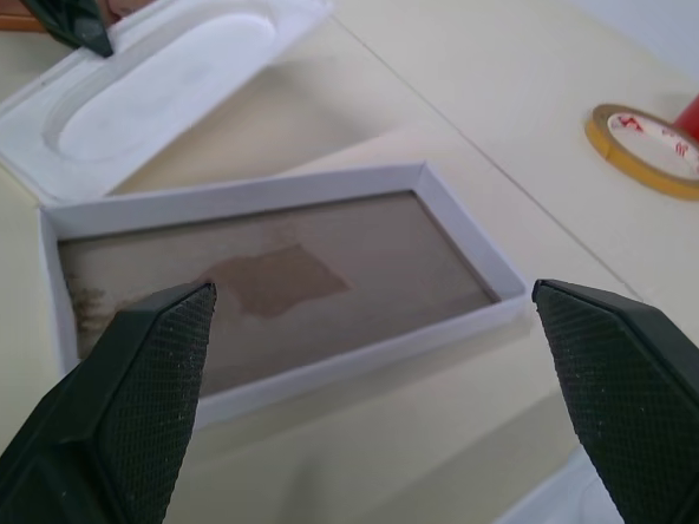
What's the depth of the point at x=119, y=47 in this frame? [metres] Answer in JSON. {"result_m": 0.247}
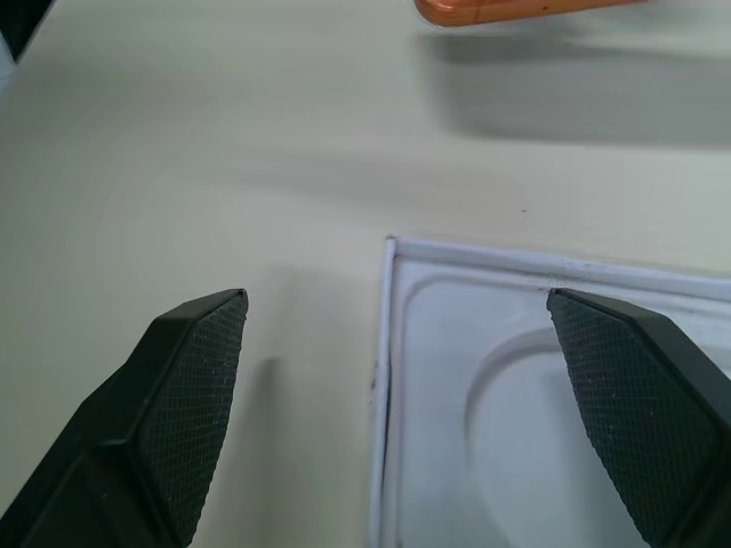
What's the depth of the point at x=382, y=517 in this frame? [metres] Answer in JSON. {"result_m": 0.109}
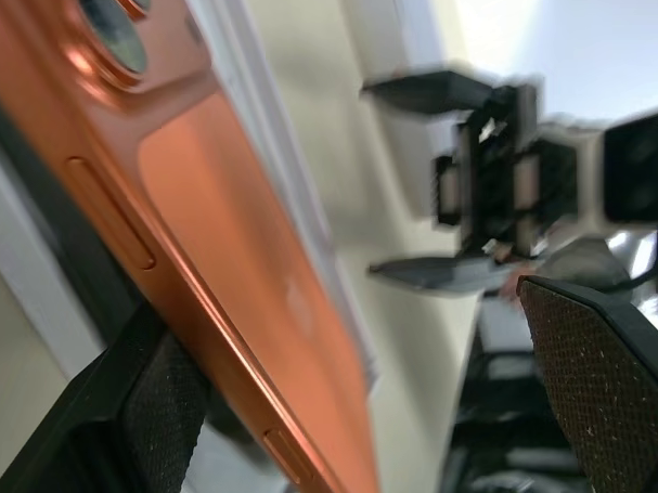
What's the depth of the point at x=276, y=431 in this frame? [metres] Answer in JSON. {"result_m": 0.081}
